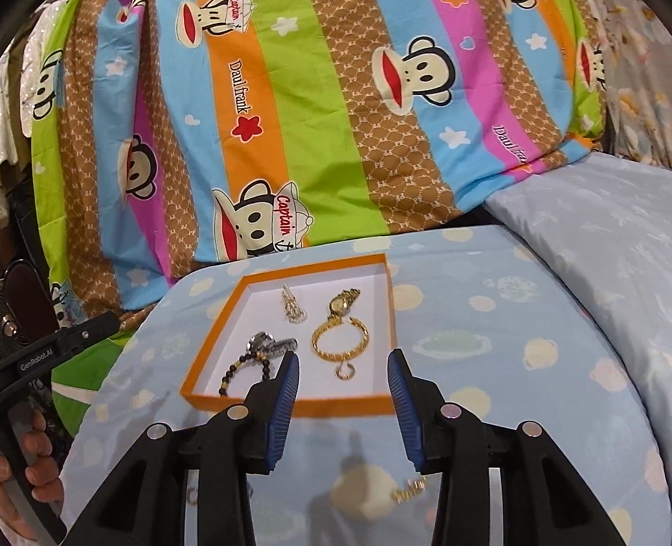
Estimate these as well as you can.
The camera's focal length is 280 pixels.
Camera-to-point at 369,258 range, in centimetres? Format: JSON -> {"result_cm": 35.6}
Looking at this photo, what's the depth of the point at 154,183, in centimetres? Format: JSON -> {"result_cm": 61.2}
In three-dimensional space, how far apart are the point at 445,399 and the point at 154,183, in centimetres? Format: JSON -> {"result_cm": 79.5}
